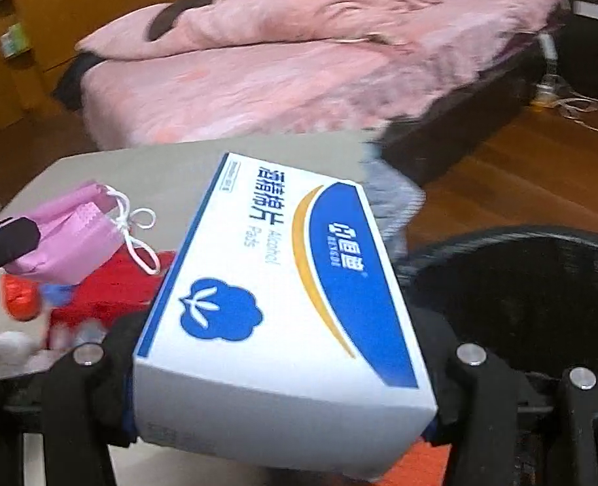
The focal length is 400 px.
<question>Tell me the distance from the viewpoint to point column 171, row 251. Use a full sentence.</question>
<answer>Point column 171, row 251 appears at a camera distance of 39.5cm.</answer>
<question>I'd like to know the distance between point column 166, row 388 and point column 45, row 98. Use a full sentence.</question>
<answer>The estimated distance from point column 45, row 98 to point column 166, row 388 is 347.9cm.</answer>
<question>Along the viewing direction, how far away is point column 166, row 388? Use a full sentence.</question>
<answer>Along the camera's viewing axis, point column 166, row 388 is 6.9cm out.</answer>
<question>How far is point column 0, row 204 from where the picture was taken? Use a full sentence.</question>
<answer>The camera sees point column 0, row 204 at a depth of 176.4cm.</answer>
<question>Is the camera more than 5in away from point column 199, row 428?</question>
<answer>no</answer>
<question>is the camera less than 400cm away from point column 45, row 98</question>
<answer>yes</answer>
